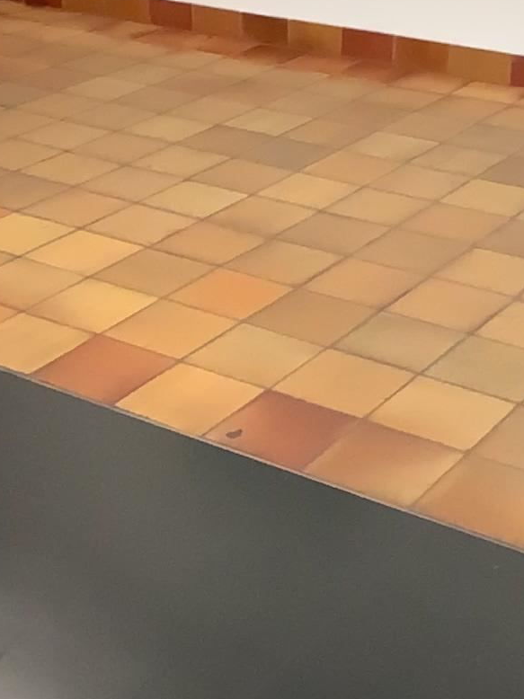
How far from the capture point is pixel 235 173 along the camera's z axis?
441 cm

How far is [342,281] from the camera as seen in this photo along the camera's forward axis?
12.1 ft

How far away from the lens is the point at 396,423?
9.97ft

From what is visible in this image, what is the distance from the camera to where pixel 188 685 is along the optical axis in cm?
229

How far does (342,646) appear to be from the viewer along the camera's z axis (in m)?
2.38

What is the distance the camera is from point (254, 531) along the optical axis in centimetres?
268

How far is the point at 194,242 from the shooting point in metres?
3.94

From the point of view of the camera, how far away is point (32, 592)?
8.28ft
